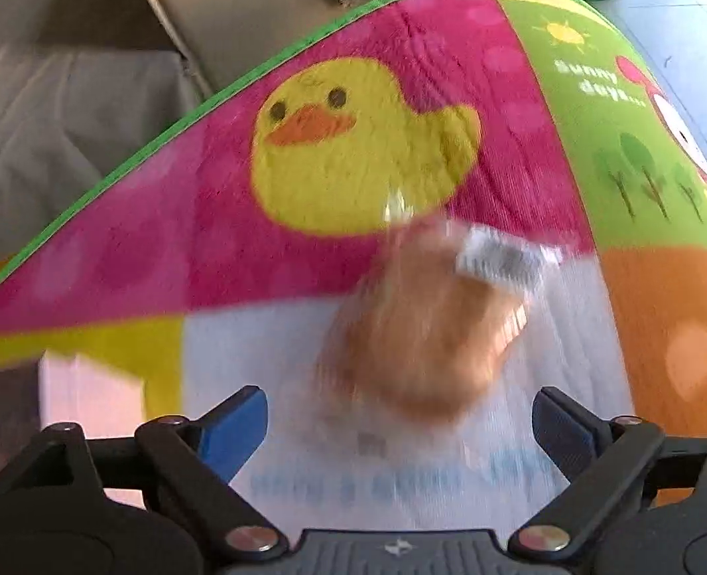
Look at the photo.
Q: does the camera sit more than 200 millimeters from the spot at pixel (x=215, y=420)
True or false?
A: false
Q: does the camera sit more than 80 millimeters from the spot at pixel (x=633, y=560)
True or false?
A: false
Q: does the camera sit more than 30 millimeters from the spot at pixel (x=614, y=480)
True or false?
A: true
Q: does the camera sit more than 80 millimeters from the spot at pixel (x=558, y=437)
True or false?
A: true
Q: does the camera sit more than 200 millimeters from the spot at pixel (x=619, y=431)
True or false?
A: false
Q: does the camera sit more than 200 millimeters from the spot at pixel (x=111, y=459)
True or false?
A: false
